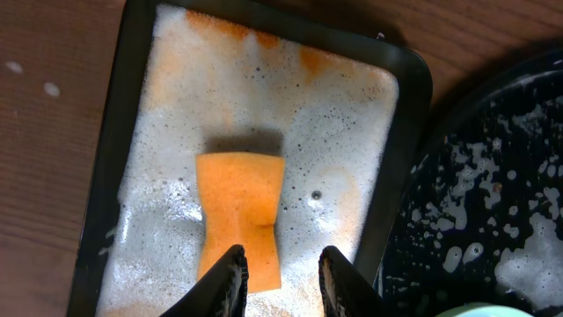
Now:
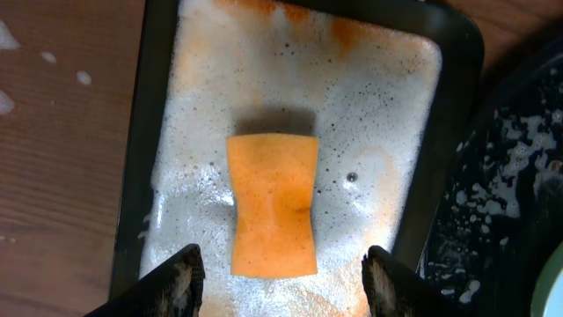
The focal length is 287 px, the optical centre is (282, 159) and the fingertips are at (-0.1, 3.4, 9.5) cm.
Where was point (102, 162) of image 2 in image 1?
[66, 175]
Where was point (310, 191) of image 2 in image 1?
[274, 208]
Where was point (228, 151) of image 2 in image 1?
[197, 168]
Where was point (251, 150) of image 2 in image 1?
[220, 167]
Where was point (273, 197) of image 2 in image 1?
[239, 213]
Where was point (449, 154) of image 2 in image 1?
[404, 176]
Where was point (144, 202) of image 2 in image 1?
[110, 217]
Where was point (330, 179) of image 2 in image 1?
[296, 196]
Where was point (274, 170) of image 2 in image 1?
[242, 187]
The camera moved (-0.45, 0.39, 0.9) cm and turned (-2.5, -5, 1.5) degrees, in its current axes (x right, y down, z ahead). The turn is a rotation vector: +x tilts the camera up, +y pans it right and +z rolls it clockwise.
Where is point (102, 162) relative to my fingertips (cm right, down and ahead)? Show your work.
Same point in image 1: (66, 175)
Lens distortion: small
Corrected for the turn = (66, 175) rotated by (2.5, 5, -1.5) degrees = (104, 167)
Parallax in y = 167 - 162 = 5 px, too small to triangulate
Estimated depth ≈ 20.3 cm
Right of the camera ≈ -12.9 cm
Down from the camera ≈ 0.2 cm
From the fingertips = (right, down, depth) - fingertips = (-12.9, 0.2, 20.3) - (-0.1, 3.4, 9.5) = (-12.8, -3.2, 10.8) cm
If I closed now, would that point be between the fingertips? no
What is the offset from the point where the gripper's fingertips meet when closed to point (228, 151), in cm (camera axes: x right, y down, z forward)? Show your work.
Same point in image 1: (197, 168)
Lens distortion: small
Corrected for the turn = (197, 168) rotated by (2.5, 5, -1.5) degrees = (224, 157)
Parallax in y = 157 - 151 = 6 px, too small to triangulate
Estimated depth ≈ 17.5 cm
Right of the camera = (x - centre x) · depth / focal length = (228 - 282) · 17.5 / 287 = -3.3 cm
Down from the camera = (y - centre y) · depth / focal length = (151 - 159) · 17.5 / 287 = -0.5 cm
From the fingertips = (right, down, depth) - fingertips = (-3.3, -0.5, 17.5) - (-0.1, 3.4, 9.5) = (-3.2, -3.9, 8.0) cm
If I closed now, would that point be between the fingertips? no
